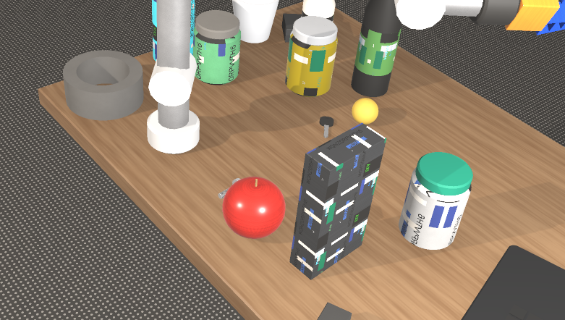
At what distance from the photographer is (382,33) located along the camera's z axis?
1.087 meters

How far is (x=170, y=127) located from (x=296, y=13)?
1.505 feet

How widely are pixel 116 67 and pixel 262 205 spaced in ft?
1.270

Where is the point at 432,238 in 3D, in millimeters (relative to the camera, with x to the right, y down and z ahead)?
(184, 96, 891)

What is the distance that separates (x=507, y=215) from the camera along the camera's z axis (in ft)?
3.197

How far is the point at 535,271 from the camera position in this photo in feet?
2.896

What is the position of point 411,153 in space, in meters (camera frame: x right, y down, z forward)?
(0.187, -0.010, 1.058)

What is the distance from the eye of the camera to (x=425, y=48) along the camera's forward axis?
2816 millimetres

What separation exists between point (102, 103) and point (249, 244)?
315 millimetres

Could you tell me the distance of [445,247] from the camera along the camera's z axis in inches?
36.08

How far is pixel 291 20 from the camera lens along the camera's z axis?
4.174ft

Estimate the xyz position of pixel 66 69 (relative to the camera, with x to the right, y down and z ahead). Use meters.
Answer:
(-0.312, -0.130, 1.055)

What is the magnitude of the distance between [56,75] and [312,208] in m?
1.862

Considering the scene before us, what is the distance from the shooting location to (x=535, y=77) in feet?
8.949

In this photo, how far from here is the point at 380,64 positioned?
1121 mm

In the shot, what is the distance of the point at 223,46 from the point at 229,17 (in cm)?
5.4

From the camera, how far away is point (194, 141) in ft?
3.318

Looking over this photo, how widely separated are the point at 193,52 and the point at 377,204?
15.11 inches
